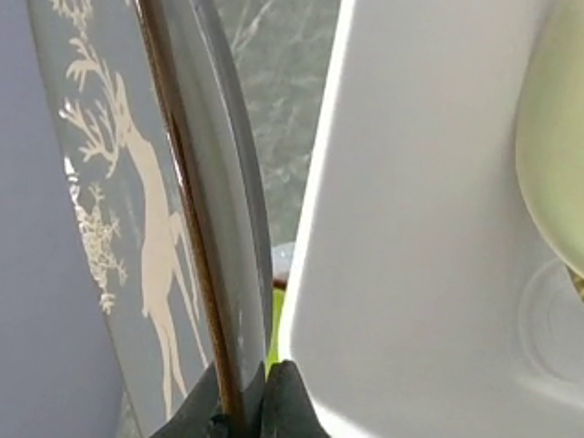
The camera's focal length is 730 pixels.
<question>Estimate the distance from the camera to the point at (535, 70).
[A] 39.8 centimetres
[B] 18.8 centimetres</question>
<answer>[A]</answer>
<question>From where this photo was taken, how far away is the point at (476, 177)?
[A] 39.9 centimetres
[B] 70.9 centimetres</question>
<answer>[A]</answer>
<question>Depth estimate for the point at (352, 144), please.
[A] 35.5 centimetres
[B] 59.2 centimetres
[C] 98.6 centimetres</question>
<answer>[A]</answer>
